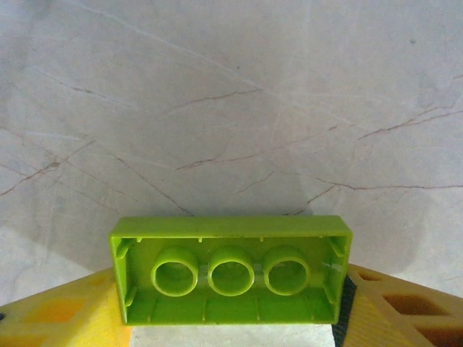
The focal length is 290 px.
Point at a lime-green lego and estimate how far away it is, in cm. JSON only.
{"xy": [259, 269], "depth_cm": 8.4}
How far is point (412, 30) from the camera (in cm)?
7.2
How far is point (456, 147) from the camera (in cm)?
8.2
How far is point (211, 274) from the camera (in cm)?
7.9
